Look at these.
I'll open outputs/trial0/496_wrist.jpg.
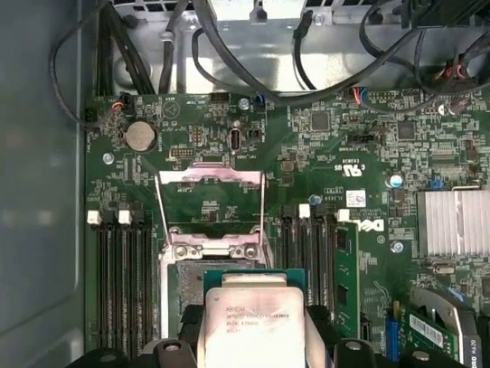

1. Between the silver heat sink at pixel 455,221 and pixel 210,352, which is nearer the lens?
pixel 210,352
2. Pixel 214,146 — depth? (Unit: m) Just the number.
0.245
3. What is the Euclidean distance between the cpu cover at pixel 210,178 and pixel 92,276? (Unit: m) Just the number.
0.104
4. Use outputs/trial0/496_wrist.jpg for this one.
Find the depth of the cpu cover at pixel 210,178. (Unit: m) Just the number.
0.244
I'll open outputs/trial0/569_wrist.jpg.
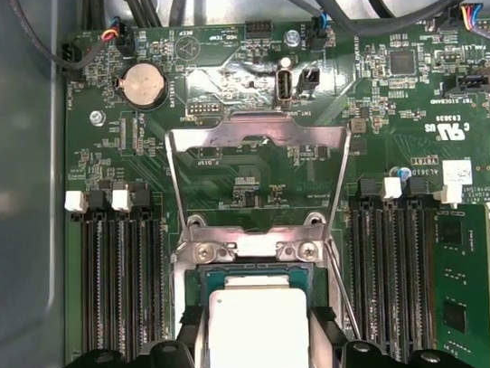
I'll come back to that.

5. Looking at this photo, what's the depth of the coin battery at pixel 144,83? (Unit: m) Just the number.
0.165
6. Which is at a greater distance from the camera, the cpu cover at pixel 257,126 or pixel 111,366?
cpu cover at pixel 257,126
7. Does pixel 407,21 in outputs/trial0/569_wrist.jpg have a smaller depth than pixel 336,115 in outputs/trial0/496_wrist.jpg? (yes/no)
Yes
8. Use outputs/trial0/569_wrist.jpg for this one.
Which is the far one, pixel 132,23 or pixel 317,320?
pixel 132,23
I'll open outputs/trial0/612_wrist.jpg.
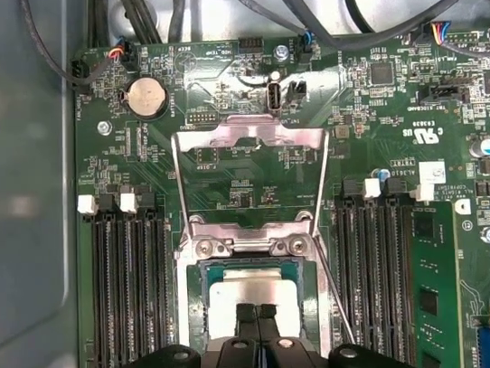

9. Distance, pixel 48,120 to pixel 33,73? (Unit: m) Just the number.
0.023
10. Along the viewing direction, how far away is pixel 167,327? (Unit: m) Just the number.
0.180
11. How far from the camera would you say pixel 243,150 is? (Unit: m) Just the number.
0.186
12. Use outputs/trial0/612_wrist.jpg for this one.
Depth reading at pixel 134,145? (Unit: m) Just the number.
0.186
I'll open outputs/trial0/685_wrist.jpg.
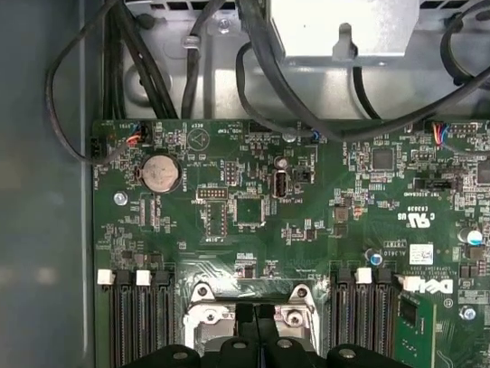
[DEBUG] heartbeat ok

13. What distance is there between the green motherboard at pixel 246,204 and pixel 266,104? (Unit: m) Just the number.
0.060
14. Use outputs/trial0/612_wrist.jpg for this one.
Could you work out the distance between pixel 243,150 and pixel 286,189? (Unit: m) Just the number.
0.030
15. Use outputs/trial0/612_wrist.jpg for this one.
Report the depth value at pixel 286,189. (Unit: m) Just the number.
0.185
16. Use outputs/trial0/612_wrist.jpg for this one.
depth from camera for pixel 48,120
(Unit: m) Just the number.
0.167
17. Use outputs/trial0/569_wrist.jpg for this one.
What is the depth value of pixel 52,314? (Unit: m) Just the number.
0.159
